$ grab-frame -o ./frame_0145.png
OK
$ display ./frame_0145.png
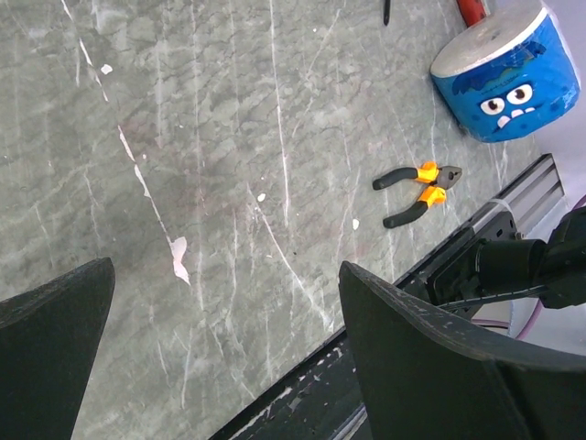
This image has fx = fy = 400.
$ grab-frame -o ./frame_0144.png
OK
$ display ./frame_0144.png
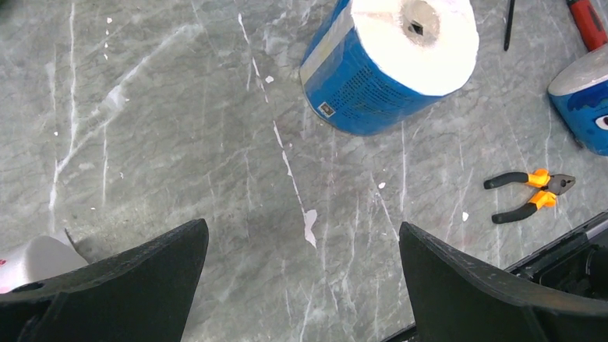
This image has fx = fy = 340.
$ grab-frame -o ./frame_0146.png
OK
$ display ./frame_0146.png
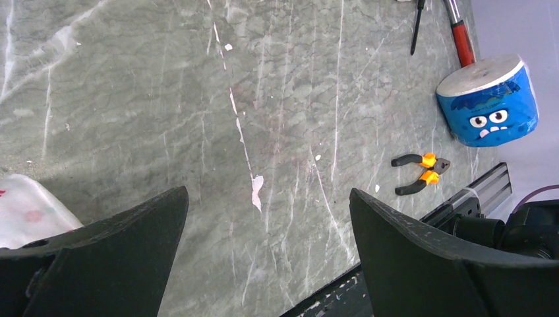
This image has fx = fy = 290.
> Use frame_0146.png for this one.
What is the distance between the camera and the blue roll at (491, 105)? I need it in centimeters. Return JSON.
{"value_cm": 40.1}
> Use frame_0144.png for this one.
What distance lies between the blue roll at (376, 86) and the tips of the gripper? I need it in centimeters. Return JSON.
{"value_cm": 13.0}
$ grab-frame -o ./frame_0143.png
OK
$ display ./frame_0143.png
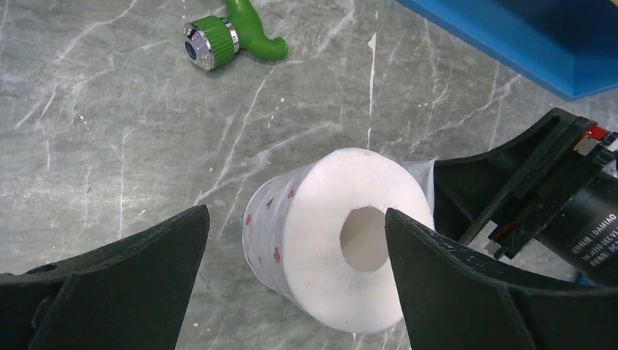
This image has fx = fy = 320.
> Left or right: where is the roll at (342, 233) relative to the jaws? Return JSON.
{"value": "right"}
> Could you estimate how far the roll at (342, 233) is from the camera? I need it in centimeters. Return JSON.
{"value_cm": 18.8}
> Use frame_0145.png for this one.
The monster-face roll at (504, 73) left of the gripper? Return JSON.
{"value": false}
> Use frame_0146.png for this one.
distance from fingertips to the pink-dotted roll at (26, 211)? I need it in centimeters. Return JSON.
{"value_cm": 14.4}
